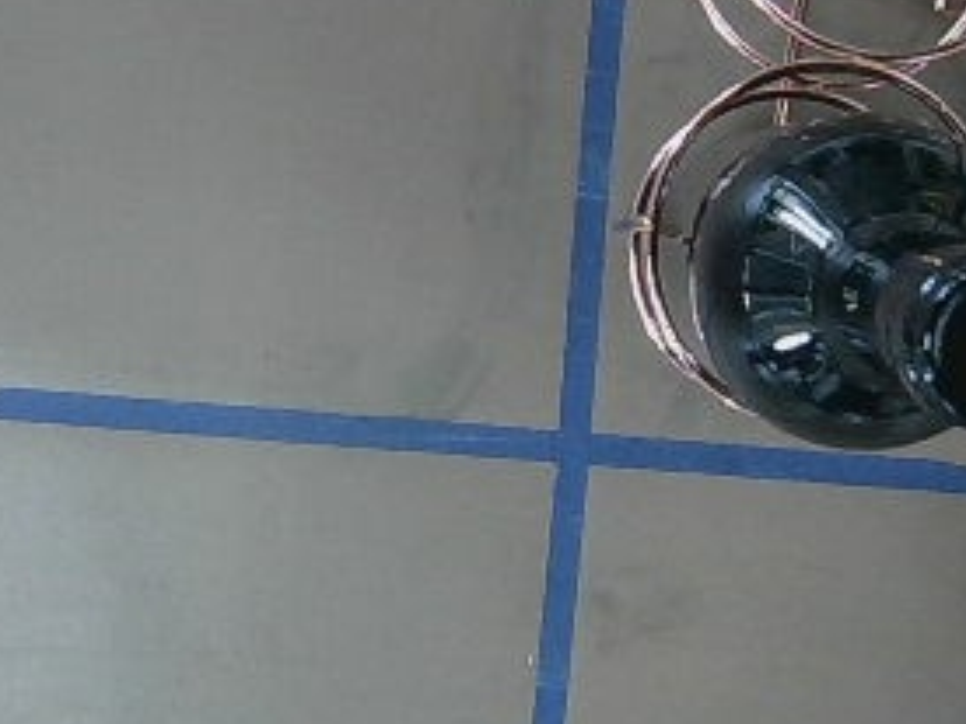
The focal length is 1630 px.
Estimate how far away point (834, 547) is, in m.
0.499
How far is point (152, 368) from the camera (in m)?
0.485
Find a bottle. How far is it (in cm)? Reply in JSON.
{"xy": [908, 348], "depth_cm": 24.5}
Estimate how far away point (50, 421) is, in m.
0.485
